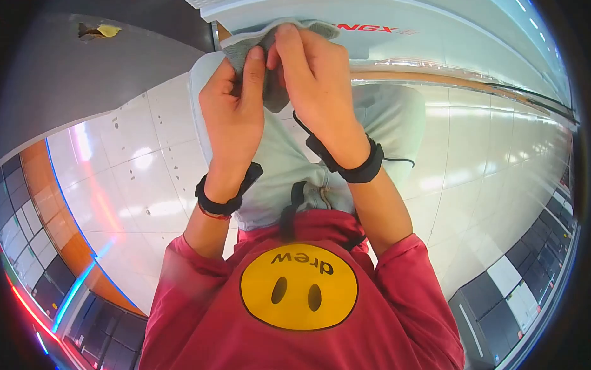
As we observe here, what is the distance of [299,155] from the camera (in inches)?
16.57

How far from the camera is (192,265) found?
0.846 ft

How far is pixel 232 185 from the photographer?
0.226m

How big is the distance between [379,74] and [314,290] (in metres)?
0.956

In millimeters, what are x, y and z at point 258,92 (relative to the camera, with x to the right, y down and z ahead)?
(-37, -92, 177)

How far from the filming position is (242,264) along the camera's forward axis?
0.993 feet

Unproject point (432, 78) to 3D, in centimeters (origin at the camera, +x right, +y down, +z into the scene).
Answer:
(76.9, -57.2, 76.0)

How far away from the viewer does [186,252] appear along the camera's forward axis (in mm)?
274

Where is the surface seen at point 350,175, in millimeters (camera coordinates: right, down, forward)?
(67, -11, 230)

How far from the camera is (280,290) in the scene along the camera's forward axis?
23.7 cm

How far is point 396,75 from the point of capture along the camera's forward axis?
2.543 feet

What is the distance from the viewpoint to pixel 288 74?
0.490 feet

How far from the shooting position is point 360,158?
208mm
